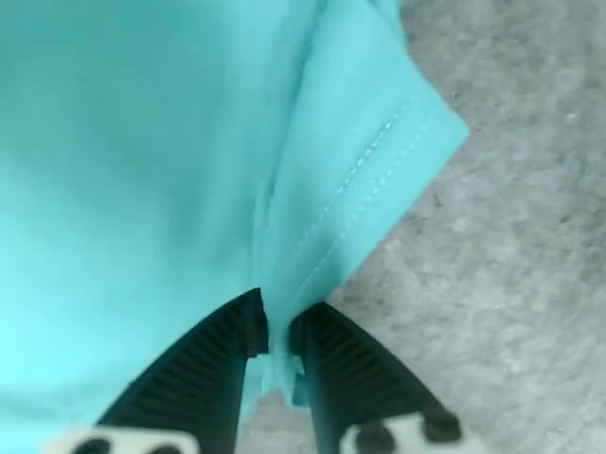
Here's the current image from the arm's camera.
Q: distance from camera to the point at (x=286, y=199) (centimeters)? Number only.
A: 12.5
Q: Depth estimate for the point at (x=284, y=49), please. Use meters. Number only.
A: 0.112
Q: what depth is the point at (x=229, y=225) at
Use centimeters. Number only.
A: 13.2
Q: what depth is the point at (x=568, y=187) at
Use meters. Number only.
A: 0.134
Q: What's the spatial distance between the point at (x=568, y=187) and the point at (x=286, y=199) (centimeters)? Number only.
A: 8.8
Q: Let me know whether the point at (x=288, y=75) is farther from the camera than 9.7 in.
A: No.
